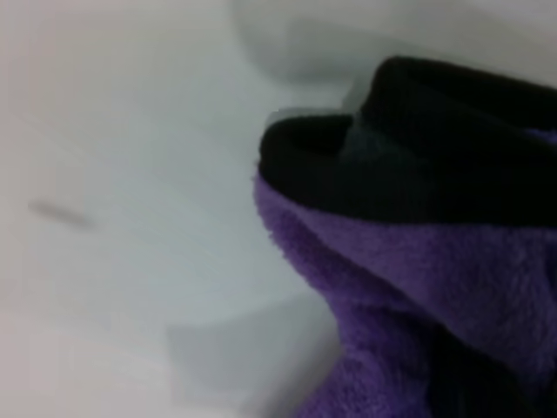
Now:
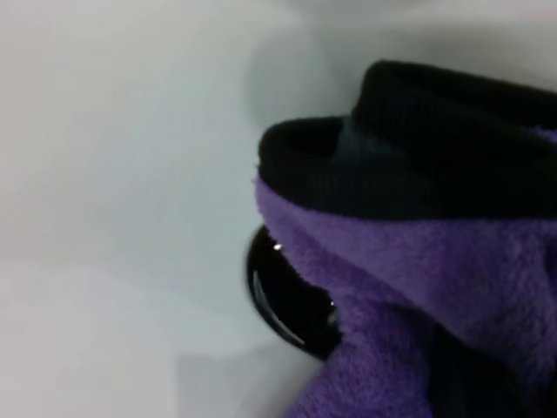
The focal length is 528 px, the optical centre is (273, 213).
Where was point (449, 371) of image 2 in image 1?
on the gripper
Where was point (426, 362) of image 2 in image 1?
on the gripper
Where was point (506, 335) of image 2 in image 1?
on the gripper
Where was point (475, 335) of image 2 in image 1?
on the gripper
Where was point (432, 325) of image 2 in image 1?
on the gripper
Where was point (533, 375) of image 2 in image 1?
on the gripper
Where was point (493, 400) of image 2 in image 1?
on the gripper
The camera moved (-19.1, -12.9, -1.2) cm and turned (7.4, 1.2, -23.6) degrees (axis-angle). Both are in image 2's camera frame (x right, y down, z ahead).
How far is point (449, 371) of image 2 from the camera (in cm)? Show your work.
Match in image 1: it moves with the camera, so can't triangulate
Depth ~ 10.3 cm
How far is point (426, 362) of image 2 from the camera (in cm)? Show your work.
Match in image 1: it moves with the camera, so can't triangulate
Depth ~ 11.6 cm
